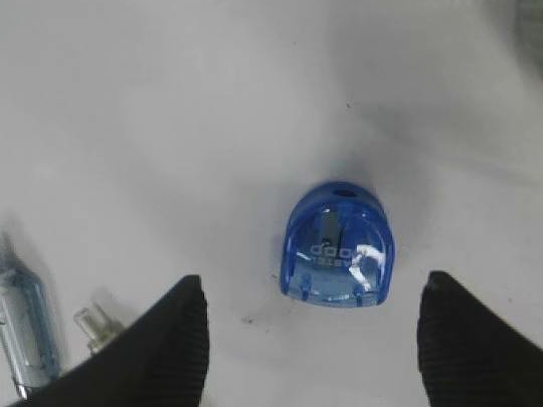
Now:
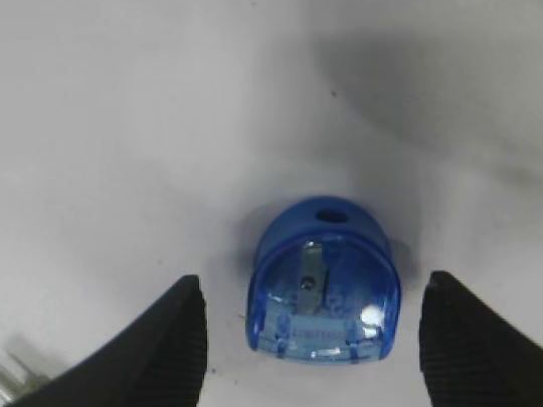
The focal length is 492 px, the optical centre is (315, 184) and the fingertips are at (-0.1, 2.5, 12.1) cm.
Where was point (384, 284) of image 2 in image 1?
[383, 245]
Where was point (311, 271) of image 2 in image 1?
[329, 232]
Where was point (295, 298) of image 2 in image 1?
[316, 251]
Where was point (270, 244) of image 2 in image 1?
[300, 212]
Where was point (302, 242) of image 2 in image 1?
[321, 209]
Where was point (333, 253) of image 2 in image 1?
[345, 217]
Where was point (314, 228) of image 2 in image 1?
[331, 199]
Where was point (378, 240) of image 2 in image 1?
[379, 211]
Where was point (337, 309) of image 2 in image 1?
[347, 259]
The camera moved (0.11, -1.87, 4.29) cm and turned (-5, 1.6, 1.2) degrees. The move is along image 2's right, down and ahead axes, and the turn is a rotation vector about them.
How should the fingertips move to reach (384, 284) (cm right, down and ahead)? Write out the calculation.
Same point in image 1: (383, 245)
Lens distortion: small
Without the rotation = (383, 245) rotated by (5, -1.6, -1.2) degrees = (369, 200)
Disparity in y = 200 − 284 = -84 px
Pixels from centre = 200 − 184 = 16 px
Depth = (focal length × move down − pixels from centre × move ahead) / disparity = (492 × (-1.87) − 16 × 4.29) / (-84) = (-920.04 − 68.64) / (-84) = -988.68 / (-84) = 11.8 cm
Right of the camera = (x − centre x) × depth / focal length = (384 − 315) × 11.8 / 492 = 1.7 cm
Down from the camera = (y − centre y) × depth / focal length = (284 − 184) × 11.8 / 492 = 2.4 cm
From the fingertips = (right, down, depth) − fingertips = (1.7, 2.4, 11.8) − (-0.1, 2.5, 12.1) = (1.8, -0.1, -0.3) cm
Is that point where the fingertips would close? yes
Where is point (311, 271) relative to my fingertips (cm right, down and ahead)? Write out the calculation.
Same point in image 1: (329, 232)
Lens distortion: small
Without the rotation = (329, 232) rotated by (5, -1.6, -1.2) degrees = (316, 189)
Disparity in y = 189 − 271 = -82 px
Pixels from centre = 189 − 184 = 5 px
Depth = (focal length × move down − pixels from centre × move ahead) / disparity = (492 × (-1.87) − 5 × 4.29) / (-82) = (-920.04 − 21.45) / (-82) = -941.49 / (-82) = 11.5 cm
Right of the camera = (x − centre x) × depth / focal length = (311 − 315) × 11.5 / 492 = -0.1 cm
Down from the camera = (y − centre y) × depth / focal length = (271 − 184) × 11.5 / 492 = 2.0 cm
From the fingertips = (right, down, depth) − fingertips = (-0.1, 2.0, 11.5) − (-0.1, 2.5, 12.1) = (0.0, -0.5, -0.6) cm
Is that point where the fingertips would close? yes
